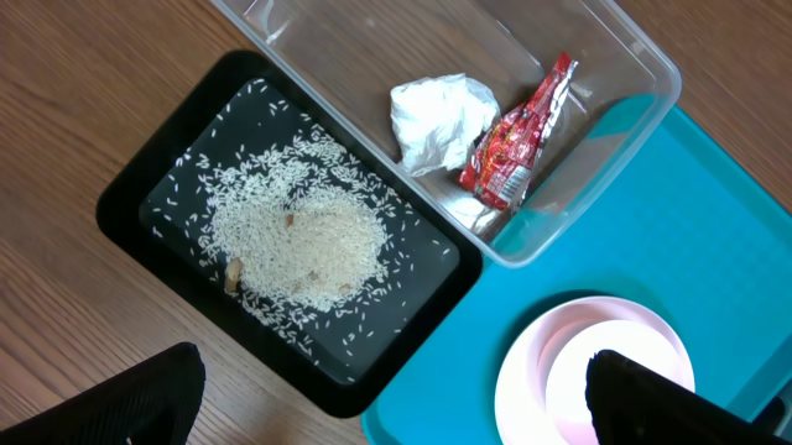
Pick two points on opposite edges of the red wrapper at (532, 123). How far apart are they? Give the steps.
Real size ≈ 13.6 cm
Endpoints: (481, 201), (576, 60)
Apparent size = √((576 − 481)² + (201 − 60)²) = 170 px
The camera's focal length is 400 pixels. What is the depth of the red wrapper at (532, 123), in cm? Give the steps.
Distance from the camera = focal length × real size / apparent size = 400 × 13.6 / 170 = 32.0 cm
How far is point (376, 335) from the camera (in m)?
0.366
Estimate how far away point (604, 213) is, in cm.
37.5
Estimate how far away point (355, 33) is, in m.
0.356
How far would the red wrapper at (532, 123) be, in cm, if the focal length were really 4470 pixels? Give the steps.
Distance from the camera = focal length × real size / apparent size = 4470 × 13.6 / 170 = 357.6 cm
